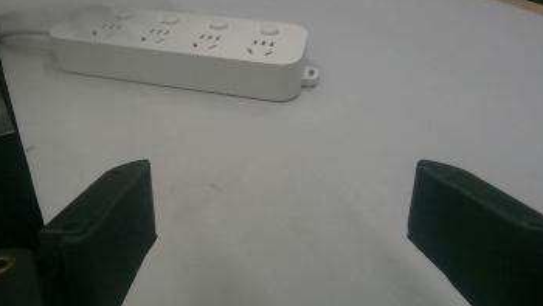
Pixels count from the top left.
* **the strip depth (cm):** 24.4
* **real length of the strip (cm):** 21.5
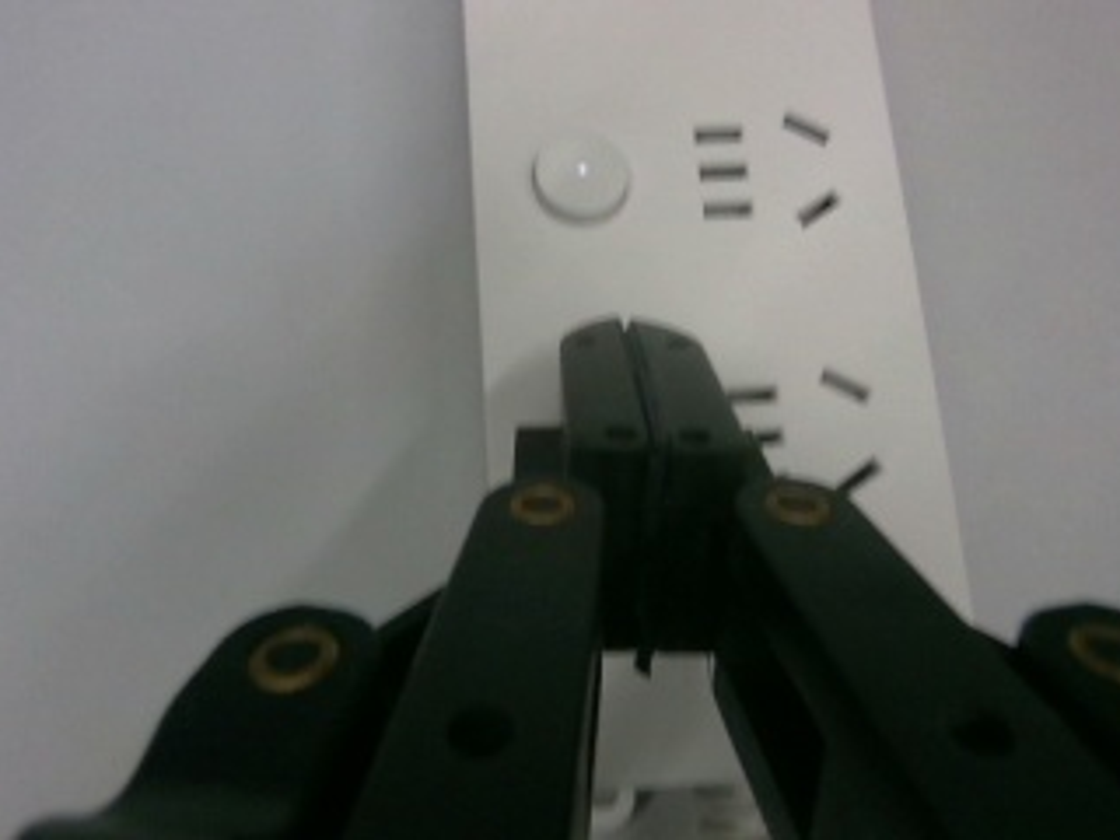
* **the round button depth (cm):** 11.6
